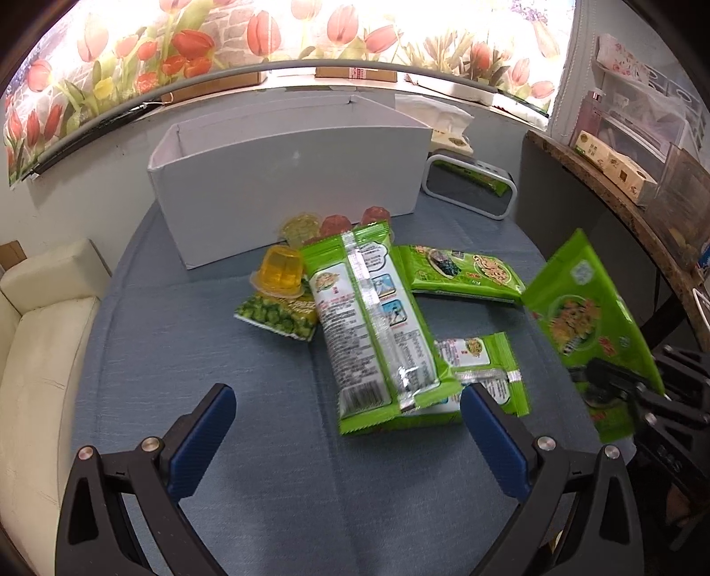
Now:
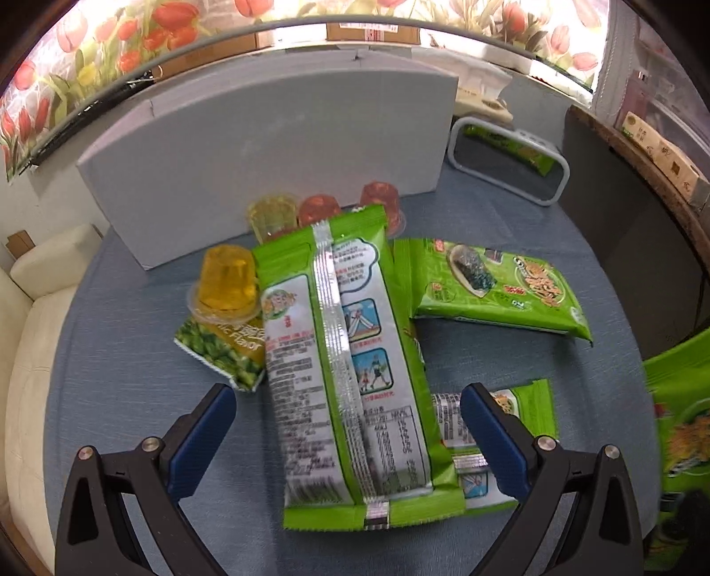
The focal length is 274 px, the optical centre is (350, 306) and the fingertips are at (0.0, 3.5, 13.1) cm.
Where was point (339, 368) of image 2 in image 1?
[374, 312]
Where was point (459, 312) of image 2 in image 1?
[438, 287]
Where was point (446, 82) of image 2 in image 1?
[421, 133]
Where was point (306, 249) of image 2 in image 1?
[337, 249]
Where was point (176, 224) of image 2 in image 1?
[225, 231]
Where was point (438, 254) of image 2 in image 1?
[420, 254]
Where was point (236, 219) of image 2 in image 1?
[271, 231]
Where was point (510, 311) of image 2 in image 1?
[472, 287]
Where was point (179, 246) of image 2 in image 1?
[221, 249]
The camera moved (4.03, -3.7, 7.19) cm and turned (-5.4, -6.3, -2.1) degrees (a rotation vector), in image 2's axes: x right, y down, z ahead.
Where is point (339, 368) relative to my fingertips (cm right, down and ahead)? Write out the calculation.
Same point in image 1: (374, 312)
Lens distortion: small
With the camera's turn undone = (374, 312) rotated by (5.4, 6.3, 2.1) degrees = (405, 287)
Shift in y = 287 - 368 = -81 px
Pixels from centre = 287 - 306 = -19 px
Depth = (focal length * move down - pixels from centre * move ahead) / shift = (274 * (-3.7) - (-19) * 7.19) / (-81) = (-1013.8 - (-136.61)) / (-81) = -877.19 / (-81) = 10.8 cm
Right of the camera = (x - centre x) * depth / focal length = (339 - 350) * 10.8 / 274 = -0.4 cm
Down from the camera = (y - centre y) * depth / focal length = (368 - 306) * 10.8 / 274 = 2.4 cm
Offset = (right, down, depth) - fingertips = (-0.4, 2.4, 10.8) - (0.0, 3.5, 13.1) = (-0.4, -1.1, -2.3) cm
Would the fingertips close on that exact spot? maybe
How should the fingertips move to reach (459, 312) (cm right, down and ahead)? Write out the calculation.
Same point in image 1: (438, 287)
Lens distortion: small
With the camera's turn undone = (438, 287) rotated by (5.4, 6.3, 2.1) degrees = (475, 263)
Shift in y = 263 - 312 = -49 px
Pixels from centre = 263 - 306 = -43 px
Depth = (focal length * move down - pixels from centre * move ahead) / shift = (274 * (-3.7) - (-43) * 7.19) / (-49) = (-1013.8 - (-309.17)) / (-49) = -704.63 / (-49) = 14.4 cm
Right of the camera ~ 6.1 cm
Down from the camera ~ 0.3 cm
Offset = (right, down, depth) - fingertips = (6.1, 0.3, 14.4) - (0.0, 3.5, 13.1) = (6.1, -3.2, 1.3) cm
Would the fingertips close on that exact spot? no
